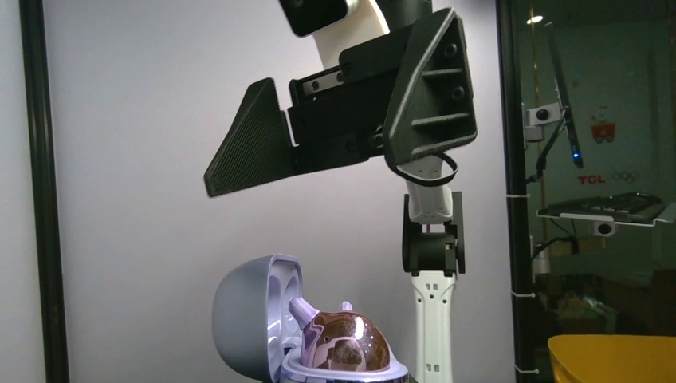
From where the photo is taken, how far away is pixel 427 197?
18.28 inches

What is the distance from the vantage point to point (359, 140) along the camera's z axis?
0.218 metres

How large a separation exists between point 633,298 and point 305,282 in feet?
9.924

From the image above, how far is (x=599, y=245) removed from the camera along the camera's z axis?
0.768 meters

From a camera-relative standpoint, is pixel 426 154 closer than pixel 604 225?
Yes

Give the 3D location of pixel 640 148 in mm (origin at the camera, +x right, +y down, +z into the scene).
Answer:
(2064, -313, 2361)

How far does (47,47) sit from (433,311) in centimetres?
96.8

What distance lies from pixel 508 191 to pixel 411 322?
348 millimetres

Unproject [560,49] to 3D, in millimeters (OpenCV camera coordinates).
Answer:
(1513, -993, 2361)

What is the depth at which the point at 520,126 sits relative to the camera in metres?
0.706

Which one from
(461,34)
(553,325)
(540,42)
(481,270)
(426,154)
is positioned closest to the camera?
(426,154)

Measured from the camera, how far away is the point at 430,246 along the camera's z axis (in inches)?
19.31

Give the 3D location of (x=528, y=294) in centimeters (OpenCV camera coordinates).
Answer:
(38.8, 20.7, 71.1)

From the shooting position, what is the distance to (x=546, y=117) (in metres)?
0.683

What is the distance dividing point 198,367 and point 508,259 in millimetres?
724

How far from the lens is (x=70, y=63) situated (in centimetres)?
76.7

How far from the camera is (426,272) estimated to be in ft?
1.560

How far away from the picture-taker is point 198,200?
2.521 feet

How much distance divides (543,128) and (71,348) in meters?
1.142

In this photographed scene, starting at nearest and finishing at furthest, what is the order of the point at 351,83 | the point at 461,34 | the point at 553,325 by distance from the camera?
the point at 461,34
the point at 351,83
the point at 553,325

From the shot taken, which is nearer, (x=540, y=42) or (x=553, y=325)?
(x=540, y=42)

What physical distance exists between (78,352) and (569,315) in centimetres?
309.4

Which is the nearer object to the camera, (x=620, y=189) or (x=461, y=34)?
(x=461, y=34)
